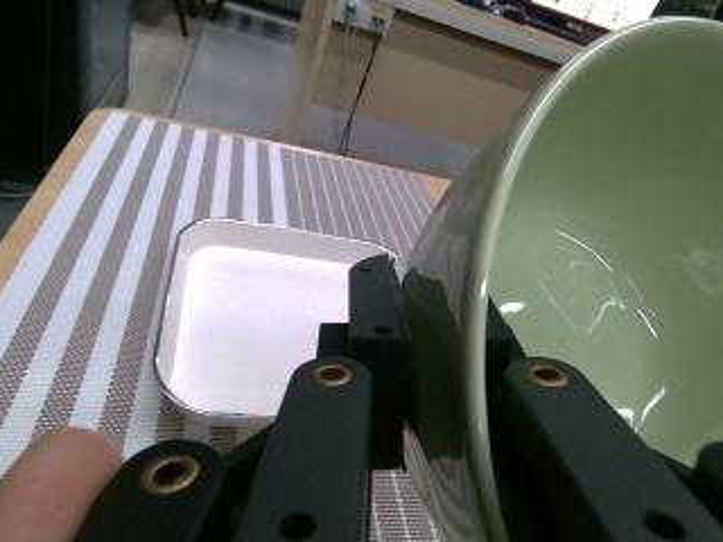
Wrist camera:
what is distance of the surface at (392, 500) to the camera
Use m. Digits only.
0.22
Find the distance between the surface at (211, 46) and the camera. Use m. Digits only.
2.79
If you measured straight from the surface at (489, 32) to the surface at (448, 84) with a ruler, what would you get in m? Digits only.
0.19
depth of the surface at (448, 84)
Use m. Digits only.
1.60
